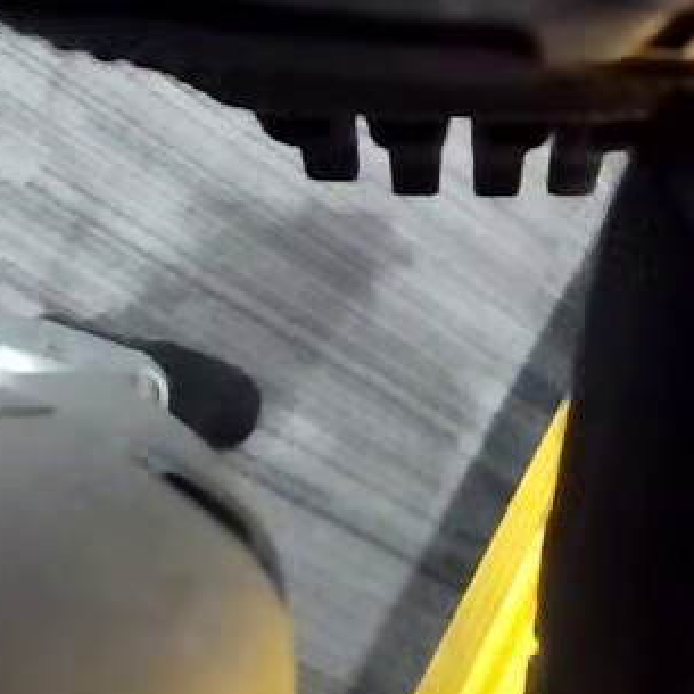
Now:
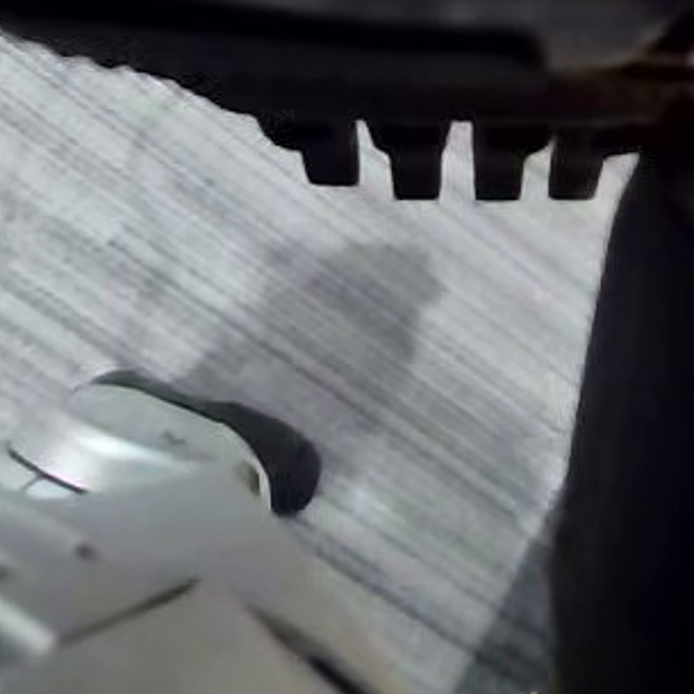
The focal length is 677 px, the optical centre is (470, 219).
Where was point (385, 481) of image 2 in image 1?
[327, 411]
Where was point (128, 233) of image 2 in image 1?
[47, 174]
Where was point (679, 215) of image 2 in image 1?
on the gripper
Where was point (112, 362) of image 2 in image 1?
[38, 306]
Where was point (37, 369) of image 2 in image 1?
out of view
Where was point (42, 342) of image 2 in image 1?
out of view
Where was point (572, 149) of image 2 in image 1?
on the gripper
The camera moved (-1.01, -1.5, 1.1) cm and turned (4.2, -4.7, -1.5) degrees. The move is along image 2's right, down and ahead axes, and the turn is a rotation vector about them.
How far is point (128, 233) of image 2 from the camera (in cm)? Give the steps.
Same point in image 1: (47, 174)
Lens distortion: small
Without the rotation = (47, 174) rotated by (-4.2, 4.7, 1.5) degrees = (122, 215)
Disparity in y = 215 - 233 = -18 px
Pixels from centre = 215 - 219 = -4 px
Depth = (focal length * move down - pixels from centre * move ahead) / disparity = (677 * (-1.5) - (-4) * 1.1) / (-18) = (-1015.5 - (-4.4)) / (-18) = -1011.1 / (-18) = 56.2 cm
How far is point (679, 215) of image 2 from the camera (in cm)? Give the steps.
Same point in image 1: it moves with the camera, so can't triangulate
Depth by eye ~ 5.8 cm
